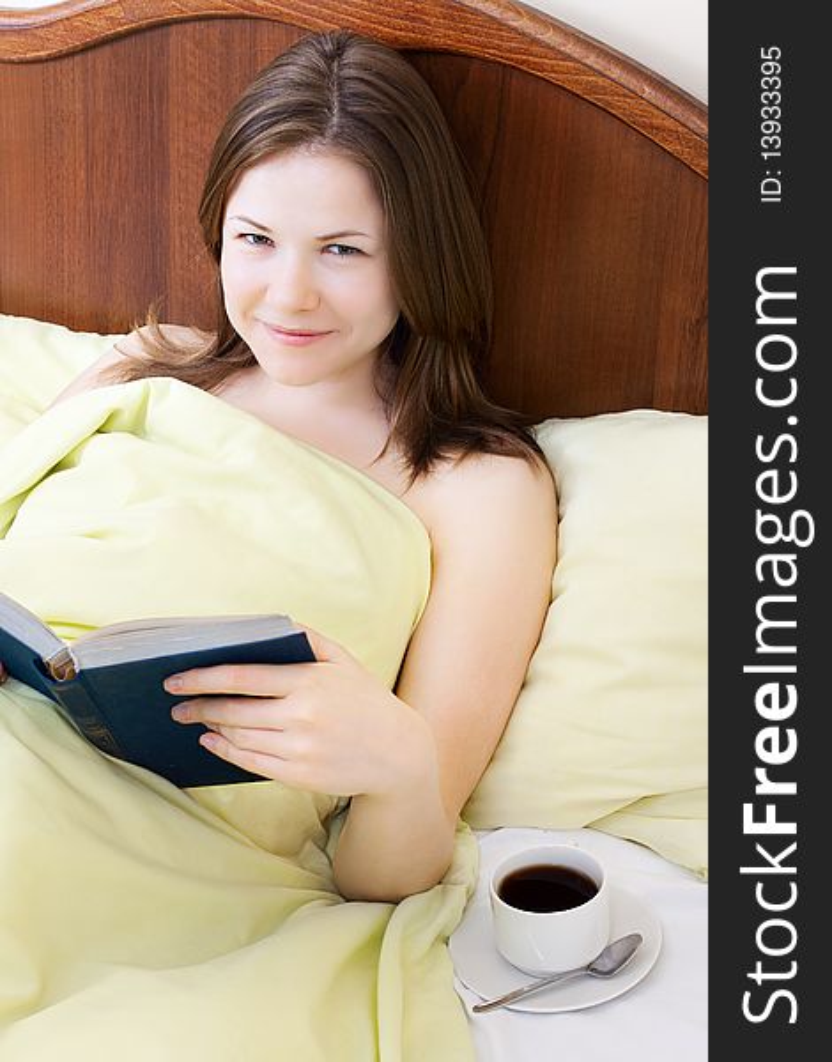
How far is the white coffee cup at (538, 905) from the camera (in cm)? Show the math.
Edges: (551, 845), (551, 975)
Actual size across the view ≈ 10.2 cm
Apparent size = 975 - 845 = 130 px
Focal length ≈ 1490 px
Distance from the camera = focal length * actual size / apparent size = 1490 * 10.2 / 130 = 116.9 cm
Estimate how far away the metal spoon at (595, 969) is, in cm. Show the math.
Edges: (475, 1012), (642, 936)
Actual size across the view ≈ 14.4 cm
Apparent size = sqrt((642 - 475)^2 + (1012 - 936)^2) = 183 px
Distance from the camera = focal length * actual size / apparent size = 1490 * 14.4 / 183 = 117.2 cm
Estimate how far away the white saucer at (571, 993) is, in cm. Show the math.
Edges: (451, 959), (663, 942)
Actual size across the view ≈ 17.1 cm
Apparent size = sqrt((663 - 451)^2 + (959 - 942)^2) = 213 px
Distance from the camera = focal length * actual size / apparent size = 1490 * 17.1 / 213 = 119.6 cm
